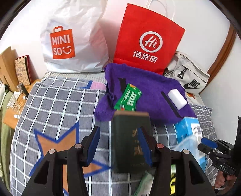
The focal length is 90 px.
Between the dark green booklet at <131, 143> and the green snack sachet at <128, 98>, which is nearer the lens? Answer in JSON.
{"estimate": "dark green booklet"}

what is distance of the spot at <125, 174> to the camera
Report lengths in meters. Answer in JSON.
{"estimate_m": 0.161}

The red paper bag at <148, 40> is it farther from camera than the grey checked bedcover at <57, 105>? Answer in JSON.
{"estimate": true}

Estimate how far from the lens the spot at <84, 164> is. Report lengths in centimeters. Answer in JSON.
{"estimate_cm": 6.1}

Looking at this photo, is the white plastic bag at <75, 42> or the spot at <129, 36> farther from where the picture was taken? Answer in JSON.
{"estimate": "spot at <129, 36>"}

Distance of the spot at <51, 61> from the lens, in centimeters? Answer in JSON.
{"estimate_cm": 22.4}

